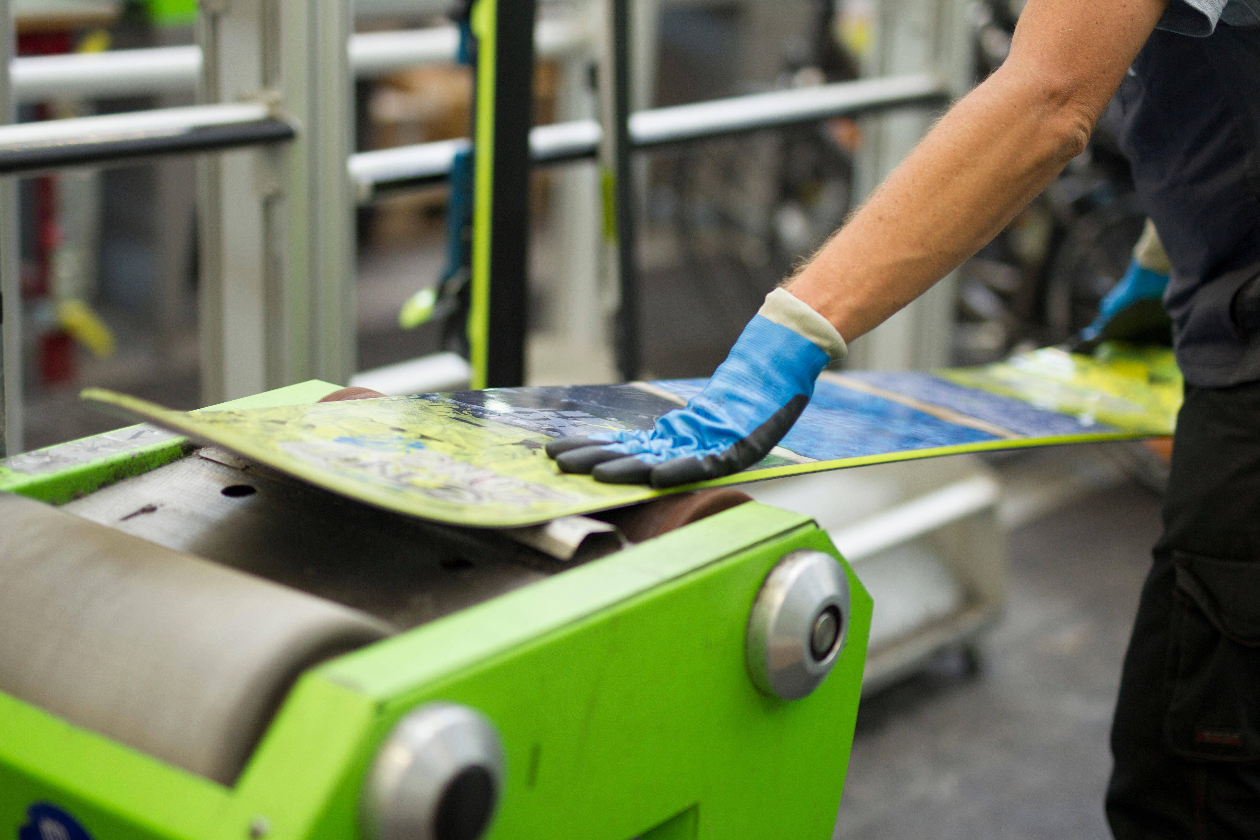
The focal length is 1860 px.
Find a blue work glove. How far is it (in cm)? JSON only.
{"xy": [721, 407], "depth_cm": 149.2}
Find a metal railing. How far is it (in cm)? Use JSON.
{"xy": [657, 129], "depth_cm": 250.3}
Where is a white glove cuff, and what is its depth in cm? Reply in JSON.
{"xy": [803, 321], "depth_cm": 148.2}
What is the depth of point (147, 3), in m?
3.718
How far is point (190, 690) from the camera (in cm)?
124.4
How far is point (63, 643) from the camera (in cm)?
128.6
